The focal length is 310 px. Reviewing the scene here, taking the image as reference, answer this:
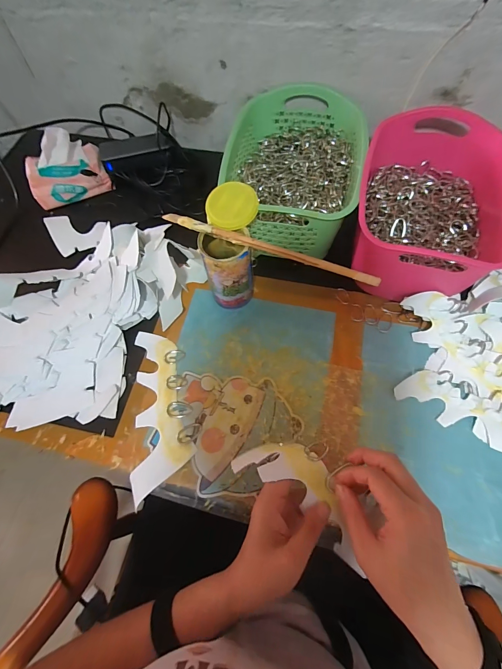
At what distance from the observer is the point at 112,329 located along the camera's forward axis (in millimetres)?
452

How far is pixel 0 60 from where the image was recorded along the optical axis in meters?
0.594

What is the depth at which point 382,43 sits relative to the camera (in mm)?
436

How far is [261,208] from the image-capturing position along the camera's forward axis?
390mm

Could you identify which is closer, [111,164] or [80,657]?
[80,657]

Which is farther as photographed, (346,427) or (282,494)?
(346,427)

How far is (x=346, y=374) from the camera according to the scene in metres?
0.428

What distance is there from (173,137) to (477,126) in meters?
0.524

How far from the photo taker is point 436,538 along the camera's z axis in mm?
236

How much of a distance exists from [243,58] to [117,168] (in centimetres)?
27.9

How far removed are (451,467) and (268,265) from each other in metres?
0.377

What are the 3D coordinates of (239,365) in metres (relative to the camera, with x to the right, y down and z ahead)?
(-0.017, 0.045, 0.440)

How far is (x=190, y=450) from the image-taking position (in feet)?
1.298

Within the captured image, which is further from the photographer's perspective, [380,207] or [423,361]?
[380,207]

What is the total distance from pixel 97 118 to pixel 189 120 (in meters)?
0.206

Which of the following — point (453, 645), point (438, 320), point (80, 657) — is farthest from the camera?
point (438, 320)

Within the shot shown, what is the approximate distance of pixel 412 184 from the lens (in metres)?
0.504

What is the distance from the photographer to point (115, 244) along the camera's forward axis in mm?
504

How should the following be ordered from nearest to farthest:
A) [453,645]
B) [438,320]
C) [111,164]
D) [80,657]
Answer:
1. [453,645]
2. [80,657]
3. [438,320]
4. [111,164]

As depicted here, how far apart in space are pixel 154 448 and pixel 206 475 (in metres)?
0.075

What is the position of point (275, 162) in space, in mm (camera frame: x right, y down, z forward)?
(43, -296, 538)

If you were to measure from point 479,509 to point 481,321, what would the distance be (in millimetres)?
237

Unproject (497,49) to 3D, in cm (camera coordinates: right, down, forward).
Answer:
(32.8, -37.9, 41.5)
